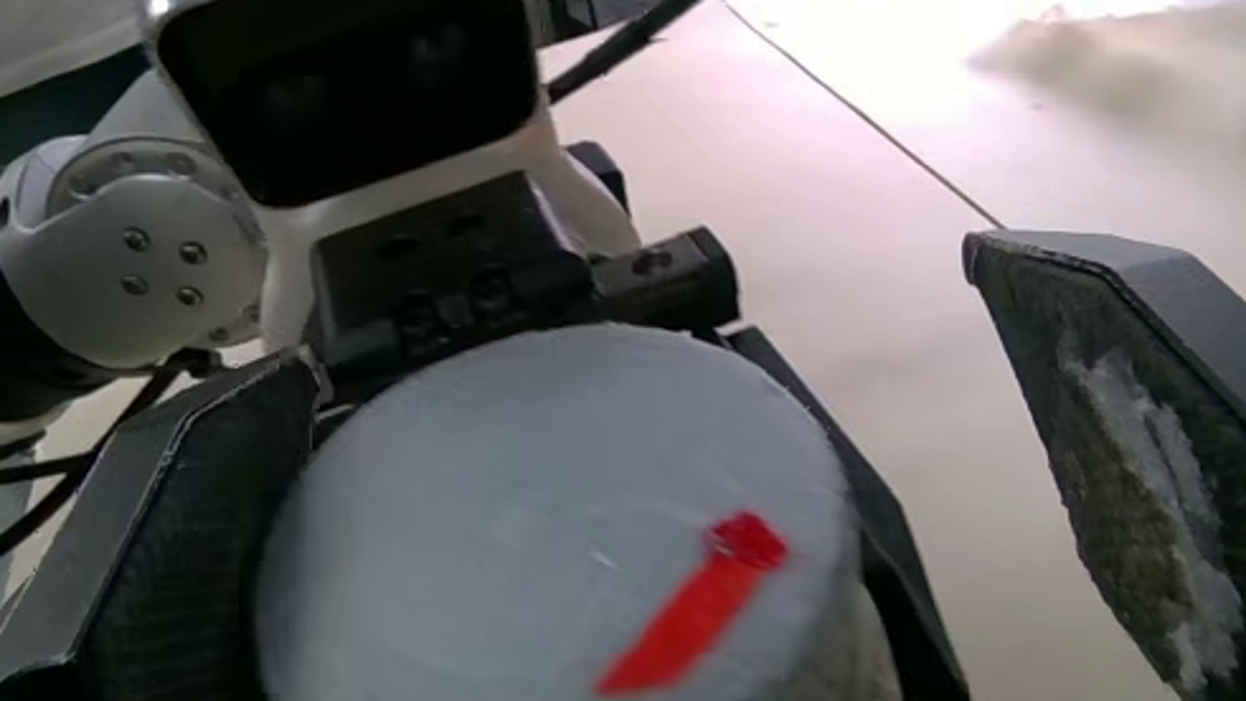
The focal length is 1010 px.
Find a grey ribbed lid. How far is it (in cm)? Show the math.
Pixel: (493, 529)
Edges: (256, 606), (852, 525)
Apparent size = sqrt((852 - 256)^2 + (606 - 525)^2) = 601 px
Physical size ≈ 4.8 cm
Depth = focal length * physical size / apparent size = 1010 * 4.8 / 601 = 8.1 cm
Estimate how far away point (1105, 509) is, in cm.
7.7
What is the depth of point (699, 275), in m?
0.130
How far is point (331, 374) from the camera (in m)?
0.119
